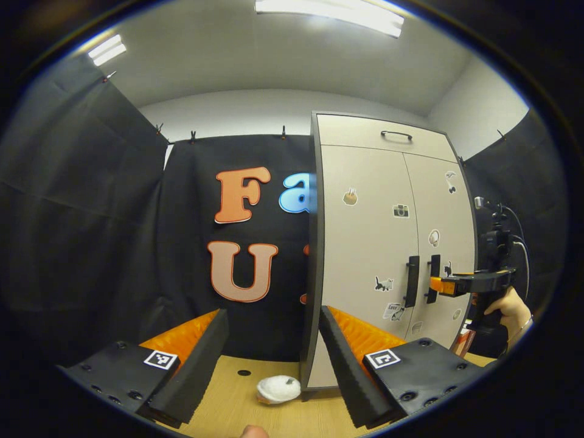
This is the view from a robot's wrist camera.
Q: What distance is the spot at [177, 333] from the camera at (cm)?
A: 8.8 cm
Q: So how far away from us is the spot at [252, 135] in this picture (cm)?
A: 104.0 cm
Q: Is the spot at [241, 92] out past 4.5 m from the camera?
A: no
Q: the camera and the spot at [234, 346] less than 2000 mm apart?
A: yes
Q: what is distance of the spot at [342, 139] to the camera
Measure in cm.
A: 52.6 cm
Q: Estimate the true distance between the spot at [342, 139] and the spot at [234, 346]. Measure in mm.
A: 1110 mm
